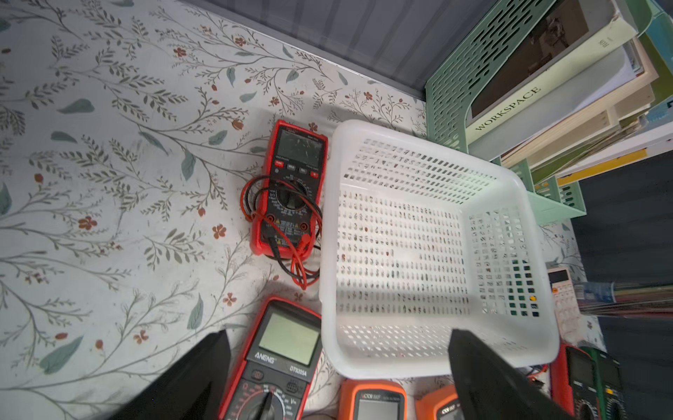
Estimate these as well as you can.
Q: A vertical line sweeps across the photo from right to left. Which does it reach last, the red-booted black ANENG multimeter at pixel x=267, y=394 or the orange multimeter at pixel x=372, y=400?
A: the red-booted black ANENG multimeter
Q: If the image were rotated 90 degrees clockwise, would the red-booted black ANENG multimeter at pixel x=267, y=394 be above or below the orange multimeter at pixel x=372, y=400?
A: above
